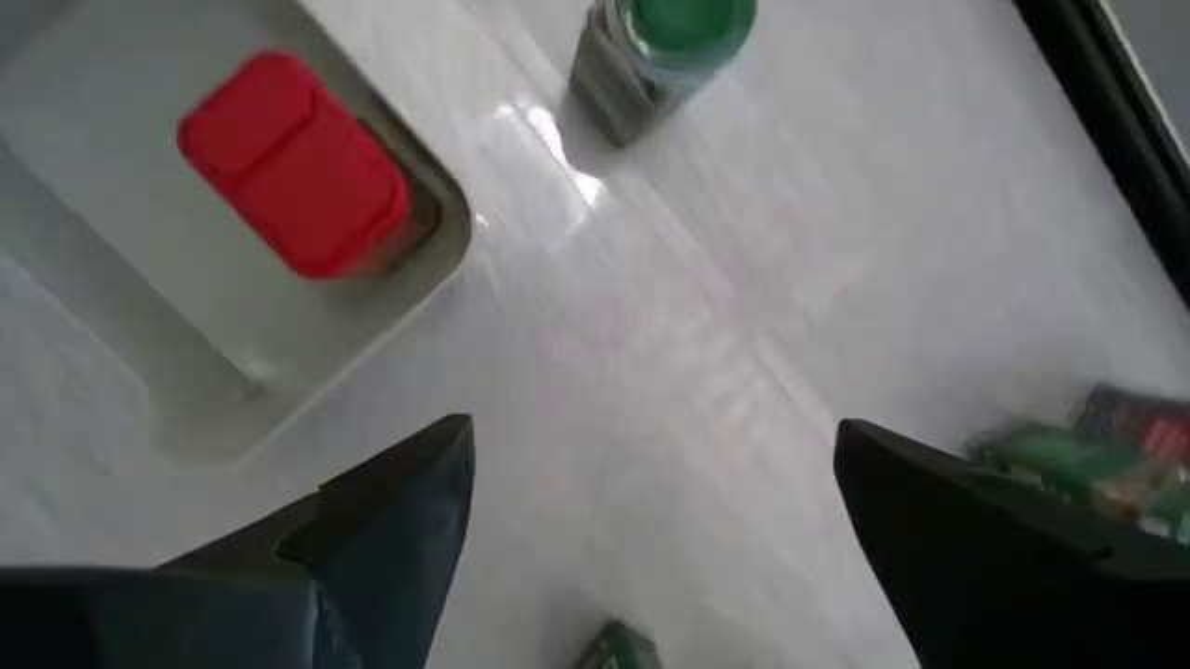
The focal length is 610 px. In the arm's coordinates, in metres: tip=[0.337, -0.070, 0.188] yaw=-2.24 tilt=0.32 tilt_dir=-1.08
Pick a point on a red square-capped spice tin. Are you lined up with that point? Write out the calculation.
Red square-capped spice tin: at (274, 142)
Spot straight below the gripper: (573, 350)
Offset right in the picture ≈ -0.102 m
Offset up in the picture ≈ 0.074 m
Picture right, in the arm's axes = (cos(yaw), sin(yaw)) = (cos(-2.24), sin(-2.24)) = (-0.620, -0.784)
Picture up, in the arm's axes = (-sin(yaw), cos(yaw)) = (0.784, -0.620)
Move = offset right × picture right + offset up × picture up = -0.102 × (-0.620, -0.784) + 0.074 × (0.784, -0.620) = (0.121, 0.034) m
Target = tip + move = (0.337, -0.070) + (0.121, 0.034) = (0.458, -0.036) m
Distance to move = √(0.121² + 0.034²) = 0.126 m
Lined up (within 0.02 m)? 0.126 ≥ 0.02, so no
